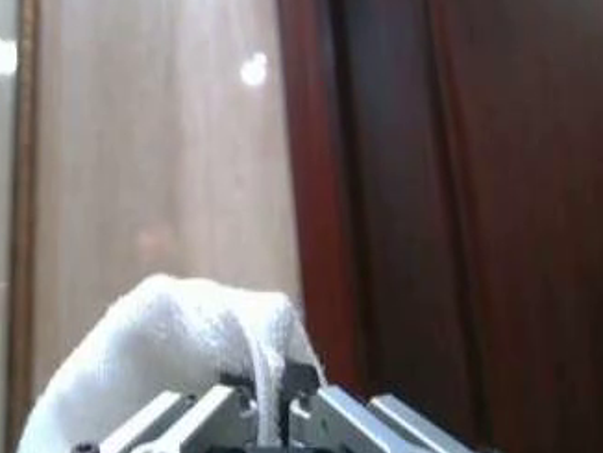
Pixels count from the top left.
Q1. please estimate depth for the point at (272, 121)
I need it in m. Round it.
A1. 0.85m

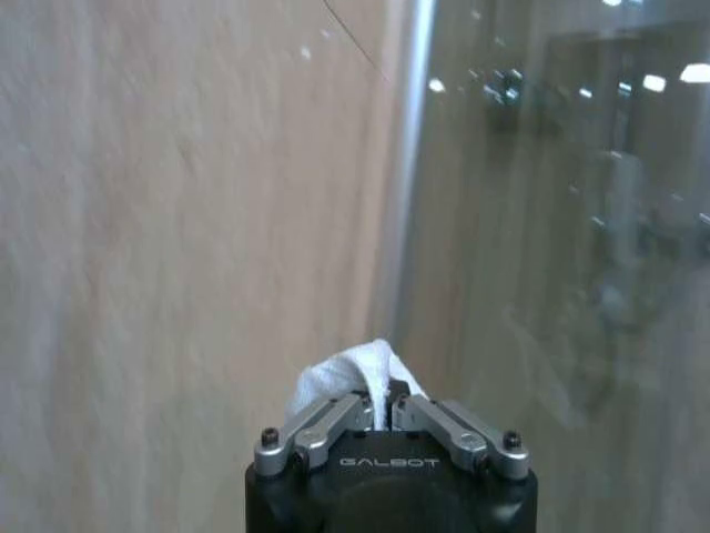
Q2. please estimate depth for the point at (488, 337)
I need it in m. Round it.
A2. 0.51m

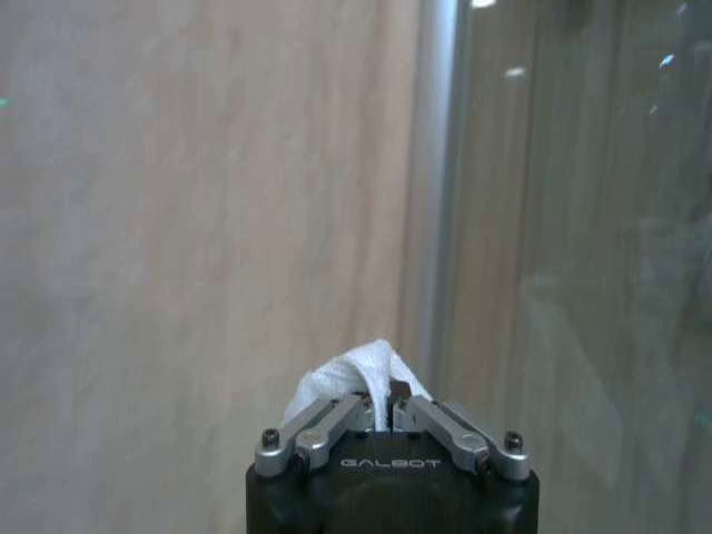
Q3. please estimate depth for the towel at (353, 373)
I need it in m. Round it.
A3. 0.18m

